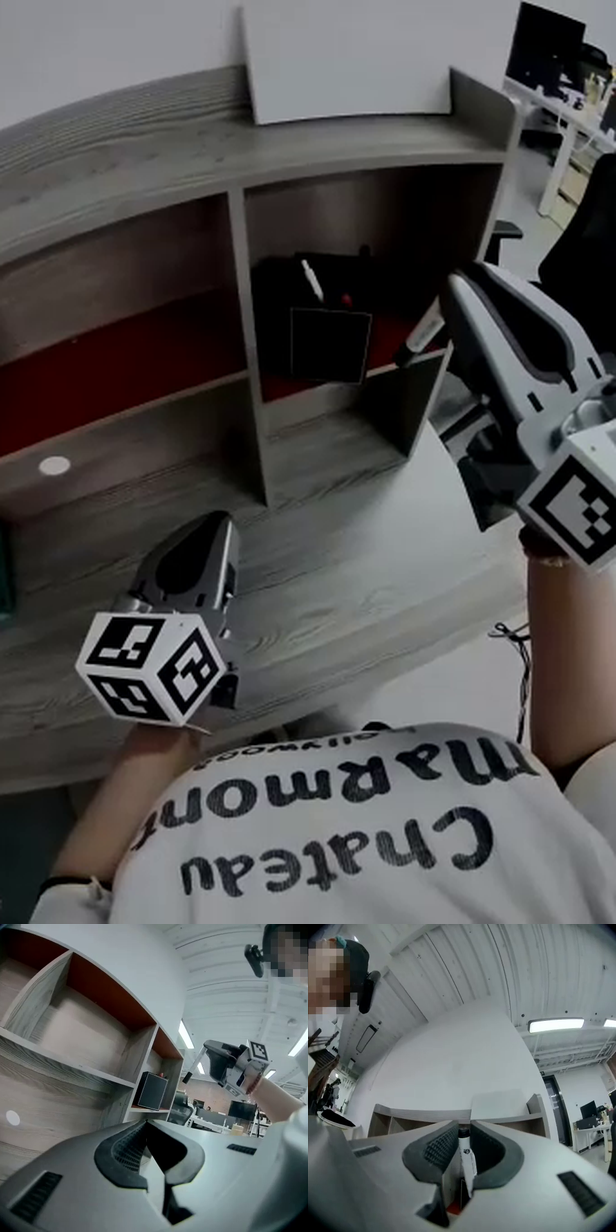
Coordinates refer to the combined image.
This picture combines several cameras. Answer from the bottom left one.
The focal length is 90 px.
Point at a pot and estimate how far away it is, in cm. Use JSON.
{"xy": [152, 1090], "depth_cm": 29.9}
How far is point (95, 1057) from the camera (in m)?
0.273
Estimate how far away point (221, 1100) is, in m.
3.522
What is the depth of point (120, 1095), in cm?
26.4
